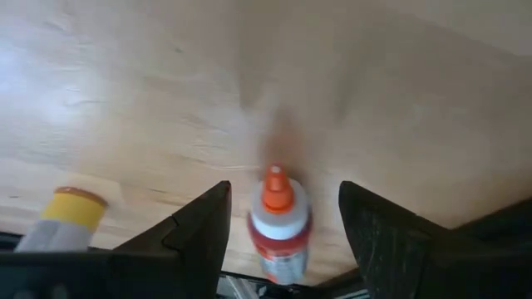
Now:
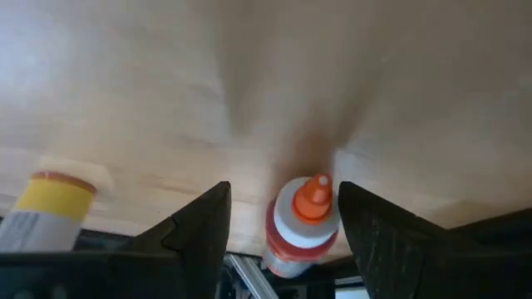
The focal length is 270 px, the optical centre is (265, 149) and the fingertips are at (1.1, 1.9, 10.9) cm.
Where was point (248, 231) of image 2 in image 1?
[244, 248]
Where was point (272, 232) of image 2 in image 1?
[255, 234]
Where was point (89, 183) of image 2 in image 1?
[102, 198]
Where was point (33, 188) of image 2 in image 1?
[56, 201]
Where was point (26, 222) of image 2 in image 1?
[49, 229]
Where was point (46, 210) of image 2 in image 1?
[66, 219]
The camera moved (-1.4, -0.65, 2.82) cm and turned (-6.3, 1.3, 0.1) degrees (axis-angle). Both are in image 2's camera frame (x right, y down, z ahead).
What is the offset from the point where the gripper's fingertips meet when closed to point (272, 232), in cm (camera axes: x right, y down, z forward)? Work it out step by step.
Match in image 1: (255, 234)
Lens distortion: small
With the camera's turn undone = (255, 234) rotated by (6.3, -1.3, -0.1) degrees = (249, 202)
Shift in y = 202 - 232 = -30 px
Pixels from centre = 202 - 149 = 53 px
Depth = (focal length * move down - pixels from centre * move ahead) / shift = (270 * (-0.65) - 53 * 2.82) / (-30) = (-175.5 - 149.46) / (-30) = -324.96 / (-30) = 10.8 cm
Right of the camera = (x - centre x) * depth / focal length = (272 - 265) * 10.8 / 270 = 0.3 cm
Down from the camera = (y - centre y) * depth / focal length = (232 - 149) * 10.8 / 270 = 3.3 cm
From the fingertips = (right, down, depth) - fingertips = (0.3, 3.3, 10.8) - (1.1, 1.9, 10.9) = (-0.8, 1.4, -0.1) cm
Between the fingers? maybe
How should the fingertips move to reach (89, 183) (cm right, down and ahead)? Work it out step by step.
Match in image 1: (102, 198)
Lens distortion: small
With the camera's turn undone = (102, 198) rotated by (6.3, -1.3, -0.1) degrees = (96, 169)
Shift in y = 169 - 183 = -14 px
Pixels from centre = 169 - 149 = 20 px
Depth = (focal length * move down - pixels from centre * move ahead) / shift = (270 * (-0.65) - 20 * 2.82) / (-14) = (-175.5 - 56.4) / (-14) = -231.9 / (-14) = 16.6 cm
Right of the camera: about -11.0 cm
Down from the camera: about 2.1 cm
From the fingertips = (right, down, depth) - fingertips = (-11.0, 2.1, 16.6) - (1.1, 1.9, 10.9) = (-12.1, 0.2, 5.7) cm
Between the fingers? no
